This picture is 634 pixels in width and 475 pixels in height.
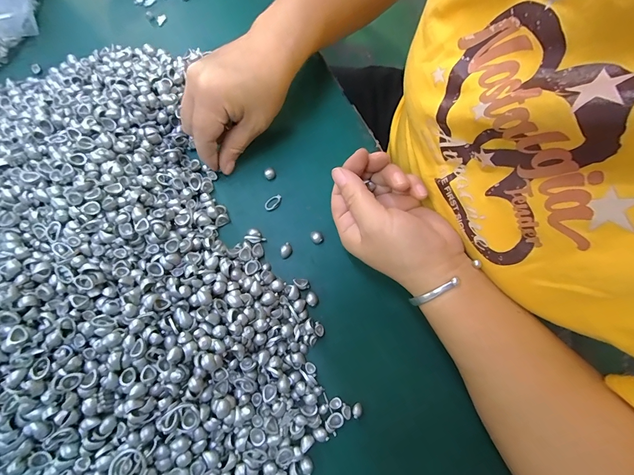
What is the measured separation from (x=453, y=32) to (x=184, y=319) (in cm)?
27.3

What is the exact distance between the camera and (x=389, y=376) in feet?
0.832

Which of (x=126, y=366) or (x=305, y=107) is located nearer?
(x=126, y=366)

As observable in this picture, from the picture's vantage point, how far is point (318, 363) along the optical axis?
0.255 metres

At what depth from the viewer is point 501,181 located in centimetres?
20.7

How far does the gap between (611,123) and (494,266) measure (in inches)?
4.15

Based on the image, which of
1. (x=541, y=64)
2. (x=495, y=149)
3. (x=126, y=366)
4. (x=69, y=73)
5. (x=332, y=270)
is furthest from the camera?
(x=69, y=73)

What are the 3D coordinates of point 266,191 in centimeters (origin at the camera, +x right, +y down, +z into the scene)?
(-4.7, -4.2, 29.7)

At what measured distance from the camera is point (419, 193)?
0.806ft

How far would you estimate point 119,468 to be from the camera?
0.206 meters

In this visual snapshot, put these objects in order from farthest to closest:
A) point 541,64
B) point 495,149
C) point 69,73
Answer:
point 69,73 → point 495,149 → point 541,64

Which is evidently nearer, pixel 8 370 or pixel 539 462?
pixel 539 462

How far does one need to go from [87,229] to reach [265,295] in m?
0.147

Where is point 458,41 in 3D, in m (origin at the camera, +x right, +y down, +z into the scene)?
(0.093, -0.129, 0.211)

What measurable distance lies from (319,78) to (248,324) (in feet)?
0.827

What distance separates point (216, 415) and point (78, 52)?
0.381 meters

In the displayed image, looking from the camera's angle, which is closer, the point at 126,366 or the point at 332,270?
the point at 126,366

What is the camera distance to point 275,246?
0.283m

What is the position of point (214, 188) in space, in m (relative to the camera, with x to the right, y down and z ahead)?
(-0.095, -0.046, 0.299)

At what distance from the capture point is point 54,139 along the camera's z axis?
0.899 ft

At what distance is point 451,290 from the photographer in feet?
0.709

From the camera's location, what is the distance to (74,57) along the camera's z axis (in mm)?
334

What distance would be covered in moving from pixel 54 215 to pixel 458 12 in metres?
0.319
